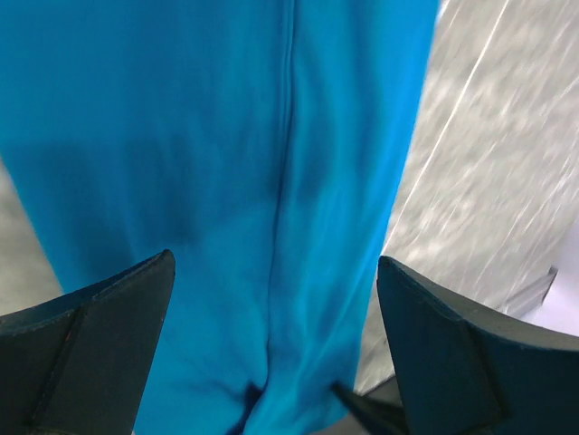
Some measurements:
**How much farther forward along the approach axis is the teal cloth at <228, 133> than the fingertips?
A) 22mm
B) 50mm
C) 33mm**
B

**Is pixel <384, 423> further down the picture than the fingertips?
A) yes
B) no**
A

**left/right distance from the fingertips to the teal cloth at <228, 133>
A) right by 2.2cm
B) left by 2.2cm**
B

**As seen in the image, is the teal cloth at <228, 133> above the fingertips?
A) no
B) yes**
B

